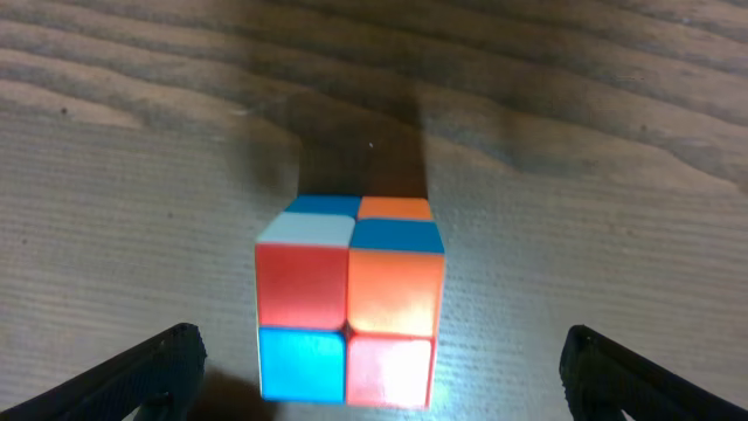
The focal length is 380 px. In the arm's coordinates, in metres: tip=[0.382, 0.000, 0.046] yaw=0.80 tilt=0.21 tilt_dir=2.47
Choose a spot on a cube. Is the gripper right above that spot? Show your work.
Cube: at (348, 250)
Where the gripper would land: (373, 333)
Offset right in the picture ≈ -0.007 m
Offset up in the picture ≈ 0.023 m
Picture right, in the arm's axes = (cos(yaw), sin(yaw)) = (cos(0.80), sin(0.80)) = (0.697, 0.717)
Picture up, in the arm's axes = (-sin(yaw), cos(yaw)) = (-0.717, 0.697)
Move = offset right · picture right + offset up · picture up = -0.007 · (0.697, 0.717) + 0.023 · (-0.717, 0.697) = (-0.021, 0.011) m
Goal = tip + move = (0.382, 0.000) + (-0.021, 0.011) = (0.361, 0.011) m
Distance to move = √((-0.021)² + 0.011²) = 0.024 m
Lined up (within 0.02 m)? 0.024 ≥ 0.02, so no
